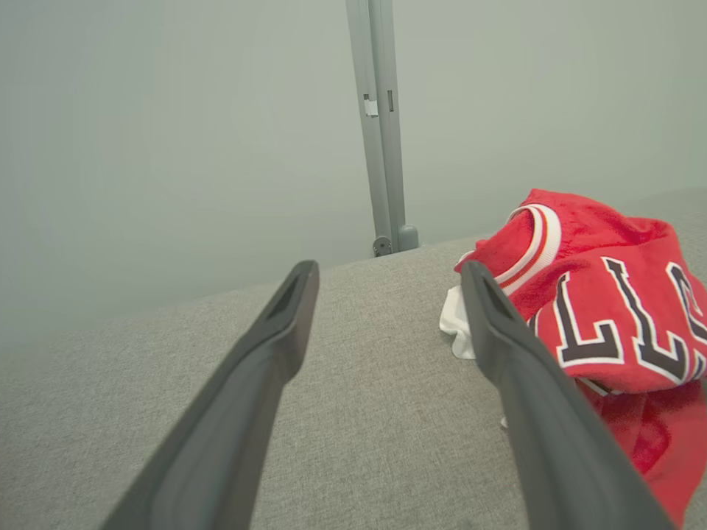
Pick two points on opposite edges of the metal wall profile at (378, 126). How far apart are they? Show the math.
Actual size: about 6.9 cm
Edges: (361, 128), (399, 124)
Size in pixels = sqrt((399 - 361)^2 + (128 - 124)^2) = 38 px
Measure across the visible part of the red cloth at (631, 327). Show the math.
Actual size: about 15.4 cm
Edges: (524, 202), (706, 414)
Size in pixels = sqrt((706 - 524)^2 + (414 - 202)^2) = 279 px
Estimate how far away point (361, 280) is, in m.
0.37
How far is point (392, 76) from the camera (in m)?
0.60
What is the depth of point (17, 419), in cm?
25.3
